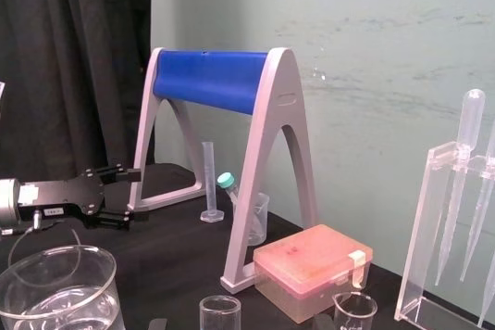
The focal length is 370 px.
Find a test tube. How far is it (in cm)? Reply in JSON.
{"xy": [212, 215], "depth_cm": 62.6}
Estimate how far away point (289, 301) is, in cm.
39.6
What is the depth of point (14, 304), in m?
0.285
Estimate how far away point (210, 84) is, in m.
0.475
